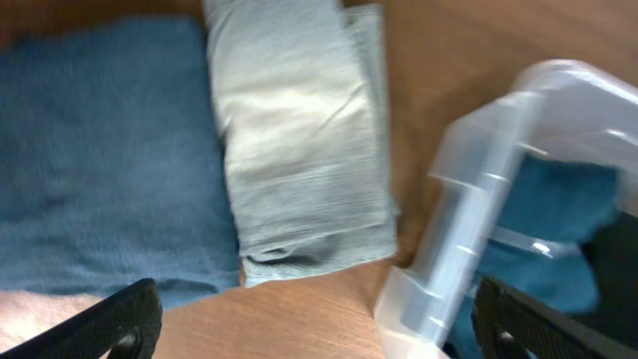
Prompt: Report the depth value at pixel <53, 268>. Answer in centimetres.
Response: 25.9 centimetres.

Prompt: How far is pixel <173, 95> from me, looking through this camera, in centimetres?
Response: 27.0 centimetres.

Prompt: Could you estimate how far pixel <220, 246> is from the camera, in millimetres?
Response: 283 millimetres.

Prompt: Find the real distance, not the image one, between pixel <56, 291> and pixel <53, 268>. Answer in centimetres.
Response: 2.3 centimetres.

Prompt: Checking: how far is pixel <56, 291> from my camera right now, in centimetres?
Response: 26.6 centimetres.

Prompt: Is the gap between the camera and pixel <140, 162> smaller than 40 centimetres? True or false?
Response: True.

